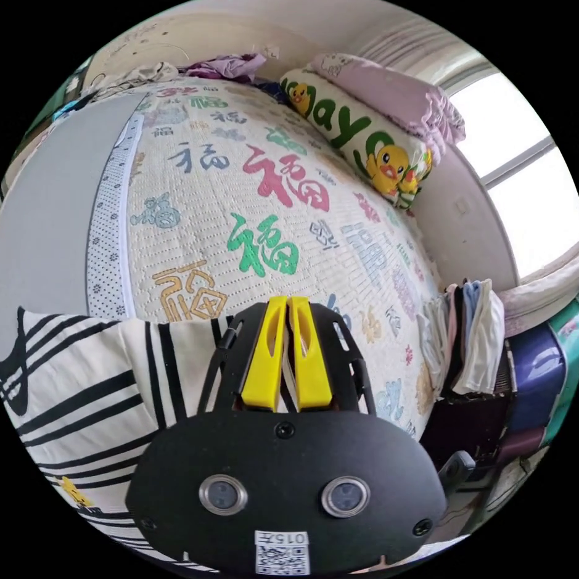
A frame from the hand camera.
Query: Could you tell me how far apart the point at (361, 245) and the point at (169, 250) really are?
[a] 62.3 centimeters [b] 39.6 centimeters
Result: b
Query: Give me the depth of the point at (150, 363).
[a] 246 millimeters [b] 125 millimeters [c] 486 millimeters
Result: b
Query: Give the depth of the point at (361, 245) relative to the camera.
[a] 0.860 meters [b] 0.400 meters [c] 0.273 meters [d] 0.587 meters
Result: b
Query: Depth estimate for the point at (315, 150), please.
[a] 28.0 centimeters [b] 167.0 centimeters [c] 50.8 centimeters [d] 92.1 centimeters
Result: c
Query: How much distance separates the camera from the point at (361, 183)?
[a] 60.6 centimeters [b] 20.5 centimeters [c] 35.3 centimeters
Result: a
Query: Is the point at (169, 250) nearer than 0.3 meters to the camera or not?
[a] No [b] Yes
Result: b
